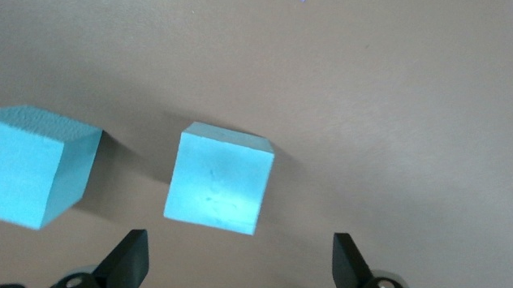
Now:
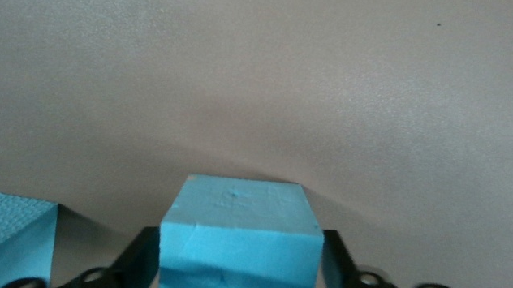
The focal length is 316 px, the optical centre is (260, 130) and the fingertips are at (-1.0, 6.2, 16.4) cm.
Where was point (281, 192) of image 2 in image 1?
[253, 138]
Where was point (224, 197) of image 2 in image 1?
[217, 133]
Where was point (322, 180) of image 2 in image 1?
[282, 138]
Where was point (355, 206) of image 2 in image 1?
[302, 159]
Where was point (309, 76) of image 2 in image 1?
[280, 68]
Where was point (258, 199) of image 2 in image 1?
[238, 138]
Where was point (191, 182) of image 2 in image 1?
[196, 124]
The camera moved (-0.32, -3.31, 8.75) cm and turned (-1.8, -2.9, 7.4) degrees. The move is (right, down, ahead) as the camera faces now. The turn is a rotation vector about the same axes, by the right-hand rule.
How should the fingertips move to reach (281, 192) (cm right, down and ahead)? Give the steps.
Same point in image 1: (253, 138)
Lens distortion: small
With the camera's turn undone = (253, 138) rotated by (1.8, 2.9, -7.4) degrees = (269, 128)
Parallax in y = 128 - 192 = -64 px
Pixels from centre = 128 - 130 = -2 px
Depth = (focal length × move down - pixels from centre × move ahead) / parallax = (316 × (-3.31) - (-2) × 8.75) / (-64) = (-1045.96 - (-17.5)) / (-64) = -1028.46 / (-64) = 16.1 cm
Right of the camera = (x - centre x) × depth / focal length = (281 - 260) × 16.1 / 316 = 1.1 cm
Down from the camera = (y - centre y) × depth / focal length = (192 - 130) × 16.1 / 316 = 3.2 cm
From the fingertips = (right, down, depth) - fingertips = (1.1, 3.2, 16.1) - (-1.0, 6.2, 16.4) = (2.1, -3.0, -0.3) cm
Is that point where the fingertips would close? no
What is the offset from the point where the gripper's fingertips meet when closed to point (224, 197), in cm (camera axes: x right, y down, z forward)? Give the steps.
Same point in image 1: (217, 133)
Lens distortion: small
With the camera's turn undone = (217, 133) rotated by (1.8, 2.9, -7.4) degrees = (233, 128)
Parallax in y = 128 - 197 = -69 px
Pixels from centre = 128 - 130 = -2 px
Depth = (focal length × move down - pixels from centre × move ahead) / parallax = (316 × (-3.31) - (-2) × 8.75) / (-69) = (-1045.96 - (-17.5)) / (-69) = -1028.46 / (-69) = 14.9 cm
Right of the camera = (x - centre x) × depth / focal length = (224 - 260) × 14.9 / 316 = -1.7 cm
Down from the camera = (y - centre y) × depth / focal length = (197 - 130) × 14.9 / 316 = 3.2 cm
From the fingertips = (right, down, depth) - fingertips = (-1.7, 3.2, 14.9) - (-1.0, 6.2, 16.4) = (-0.7, -3.0, -1.5) cm
Is that point where the fingertips would close? no
